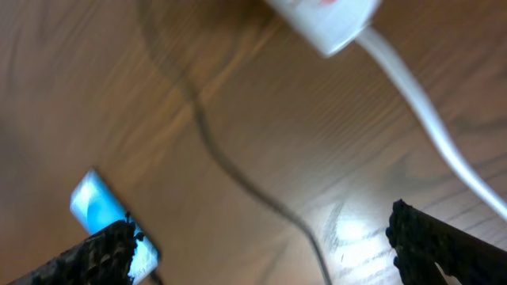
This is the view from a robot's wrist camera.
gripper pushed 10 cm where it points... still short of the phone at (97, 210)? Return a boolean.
True

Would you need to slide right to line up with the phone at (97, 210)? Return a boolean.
False

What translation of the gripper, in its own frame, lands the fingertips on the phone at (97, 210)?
22.3 cm left / 17.2 cm down / 22.0 cm forward

